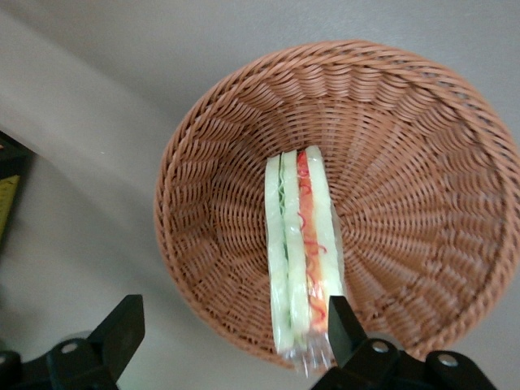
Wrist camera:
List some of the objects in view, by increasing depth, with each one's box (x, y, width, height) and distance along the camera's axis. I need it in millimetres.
- wrapped sandwich: [265, 146, 79, 227], 224 mm
- brown wicker basket: [155, 41, 365, 324], 267 mm
- black yellow box: [0, 131, 32, 118], 308 mm

